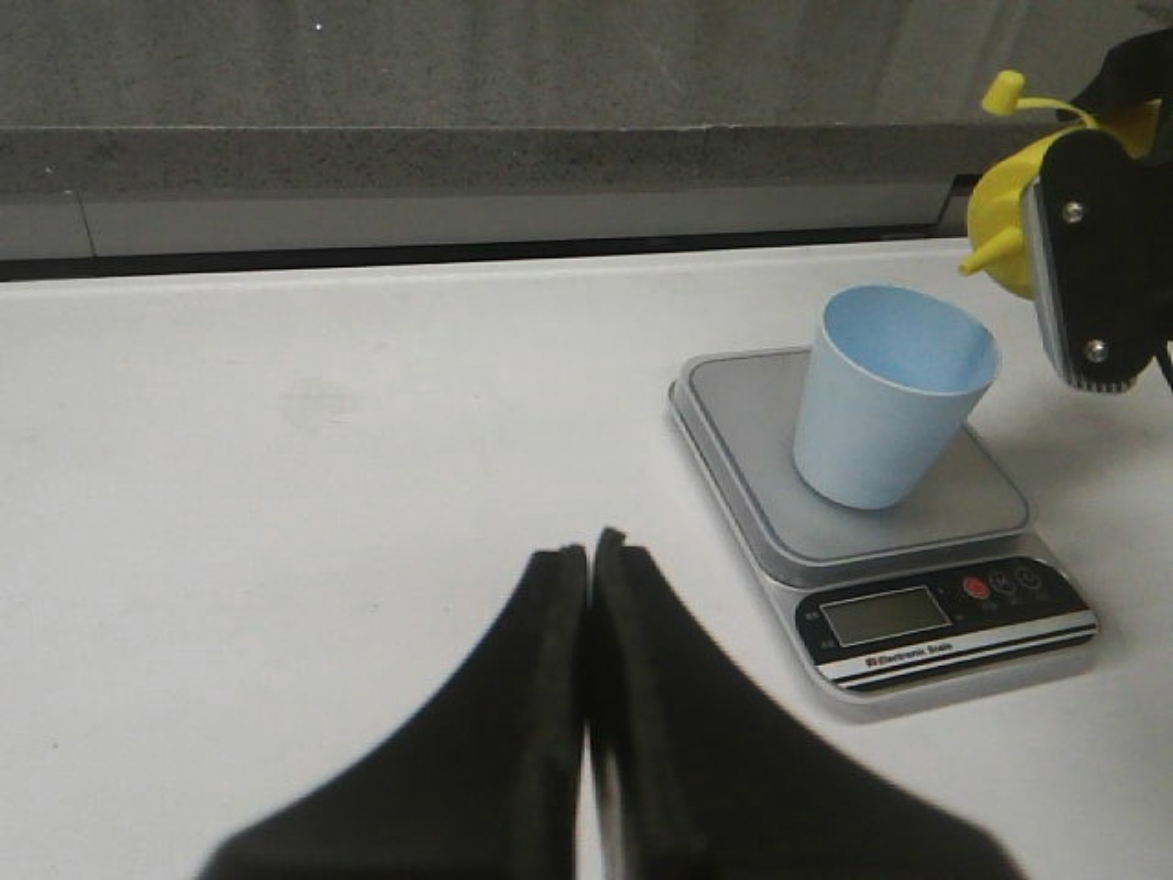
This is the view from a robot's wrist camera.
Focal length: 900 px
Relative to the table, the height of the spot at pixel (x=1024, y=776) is 0.0 inches.
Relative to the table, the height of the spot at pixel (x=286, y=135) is 3.7 inches.
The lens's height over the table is 13.0 inches.
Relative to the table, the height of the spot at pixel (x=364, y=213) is 1.4 inches.
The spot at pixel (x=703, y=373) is 1.5 inches above the table.
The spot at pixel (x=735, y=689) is 10.1 inches above the table.
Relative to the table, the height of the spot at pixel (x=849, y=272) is 0.0 inches.
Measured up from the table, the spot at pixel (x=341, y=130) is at 3.8 inches.
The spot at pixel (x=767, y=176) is 2.4 inches above the table.
